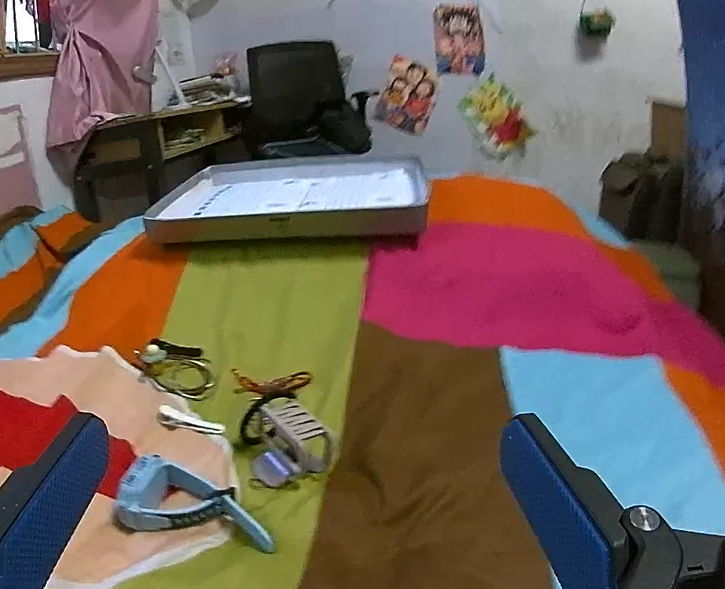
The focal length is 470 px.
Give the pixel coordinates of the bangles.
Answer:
(185, 372)

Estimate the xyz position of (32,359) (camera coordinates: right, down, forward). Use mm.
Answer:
(-376, 78, 433)

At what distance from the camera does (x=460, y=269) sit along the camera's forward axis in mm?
497

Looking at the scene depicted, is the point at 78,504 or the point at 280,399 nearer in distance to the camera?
the point at 78,504

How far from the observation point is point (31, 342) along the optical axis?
1.561 ft

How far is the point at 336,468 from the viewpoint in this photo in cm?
32.8

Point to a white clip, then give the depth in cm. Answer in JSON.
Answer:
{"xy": [188, 418], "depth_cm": 36.9}

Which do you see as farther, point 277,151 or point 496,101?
point 496,101

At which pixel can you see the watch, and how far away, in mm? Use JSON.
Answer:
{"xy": [185, 504], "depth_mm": 292}

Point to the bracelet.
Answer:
(298, 440)

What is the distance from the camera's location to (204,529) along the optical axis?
27.6 centimetres

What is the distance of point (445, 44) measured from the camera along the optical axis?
206.7 centimetres

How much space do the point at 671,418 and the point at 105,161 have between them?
60.81 inches

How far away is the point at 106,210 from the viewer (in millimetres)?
1429

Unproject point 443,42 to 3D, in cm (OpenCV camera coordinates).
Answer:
(44.2, -125.1, 206.4)

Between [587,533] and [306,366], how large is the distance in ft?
1.231

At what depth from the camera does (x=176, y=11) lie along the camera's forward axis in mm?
1972

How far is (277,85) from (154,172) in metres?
0.965

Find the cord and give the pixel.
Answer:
[272, 385]

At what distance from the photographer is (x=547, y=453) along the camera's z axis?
0.092 meters

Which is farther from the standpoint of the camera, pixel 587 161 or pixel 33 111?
pixel 587 161

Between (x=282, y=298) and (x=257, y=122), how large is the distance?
1.701 meters

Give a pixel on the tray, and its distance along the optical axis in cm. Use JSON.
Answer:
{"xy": [290, 227], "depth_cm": 50.3}
